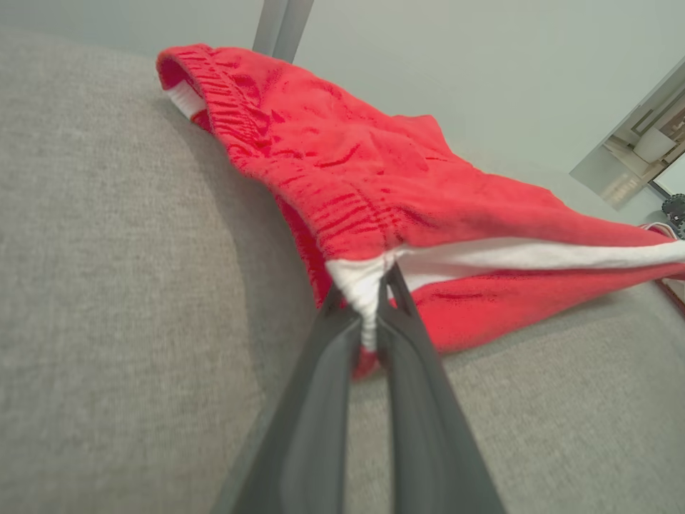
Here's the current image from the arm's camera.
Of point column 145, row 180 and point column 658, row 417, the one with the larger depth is point column 658, row 417.
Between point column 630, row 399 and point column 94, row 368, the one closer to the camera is point column 94, row 368.
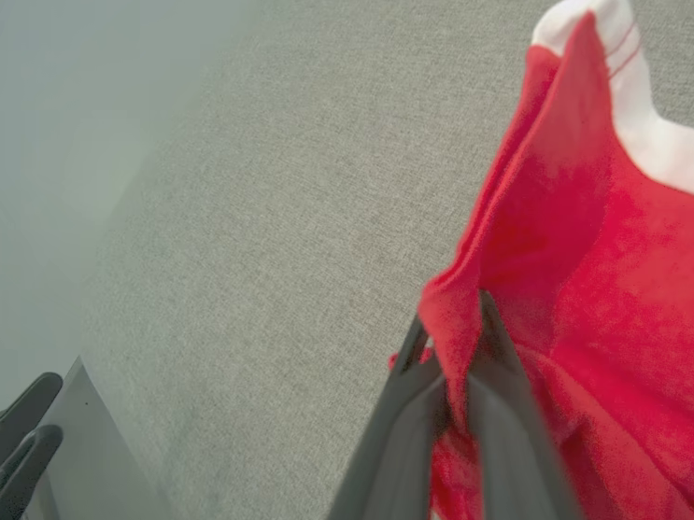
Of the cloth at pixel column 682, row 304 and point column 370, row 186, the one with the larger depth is point column 370, row 186.
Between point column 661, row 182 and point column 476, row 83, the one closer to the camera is point column 661, row 182.
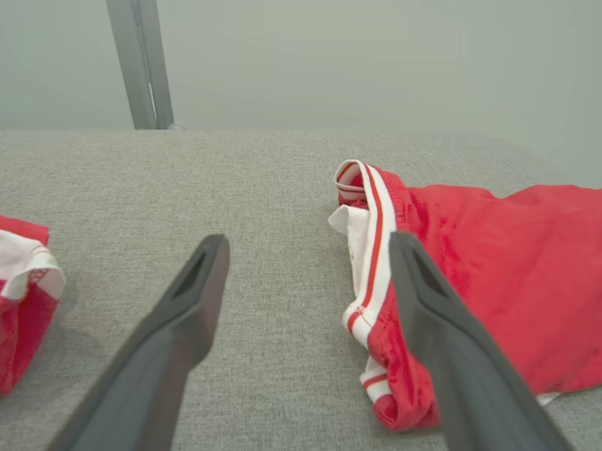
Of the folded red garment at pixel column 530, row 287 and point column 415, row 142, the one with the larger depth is point column 415, row 142.
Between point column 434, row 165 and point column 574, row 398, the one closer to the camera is point column 574, row 398.
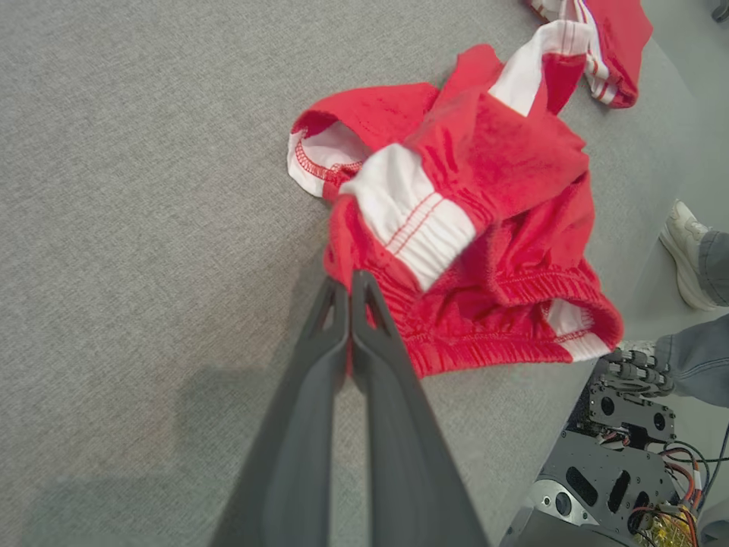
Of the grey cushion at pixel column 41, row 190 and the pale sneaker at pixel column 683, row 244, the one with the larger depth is the pale sneaker.
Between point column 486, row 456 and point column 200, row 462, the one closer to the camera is point column 200, row 462.
